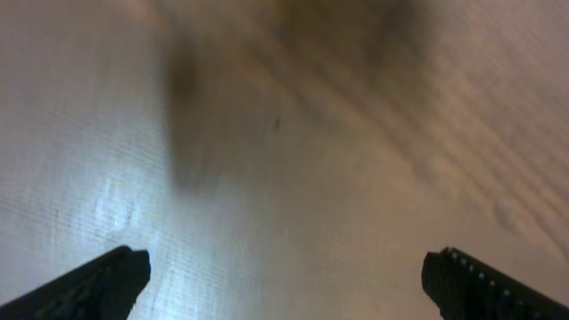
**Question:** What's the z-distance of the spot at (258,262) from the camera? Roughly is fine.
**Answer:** 18 cm

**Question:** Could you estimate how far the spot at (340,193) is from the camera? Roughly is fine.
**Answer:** 19 cm

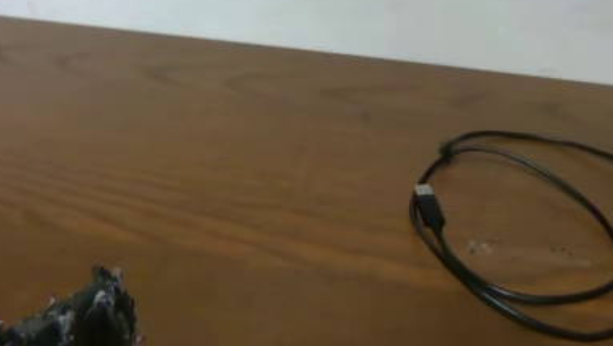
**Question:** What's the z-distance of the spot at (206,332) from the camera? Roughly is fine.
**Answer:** 30 cm

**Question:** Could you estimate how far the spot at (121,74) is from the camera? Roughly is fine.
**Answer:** 57 cm

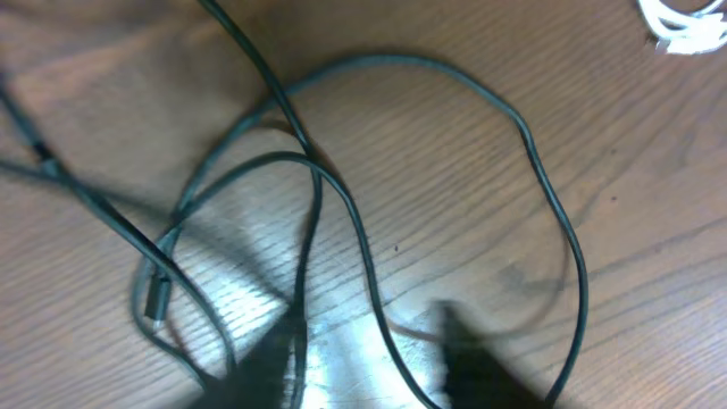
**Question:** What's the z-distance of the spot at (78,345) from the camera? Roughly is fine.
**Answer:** 18 cm

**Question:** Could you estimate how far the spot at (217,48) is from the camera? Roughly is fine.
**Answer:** 17 cm

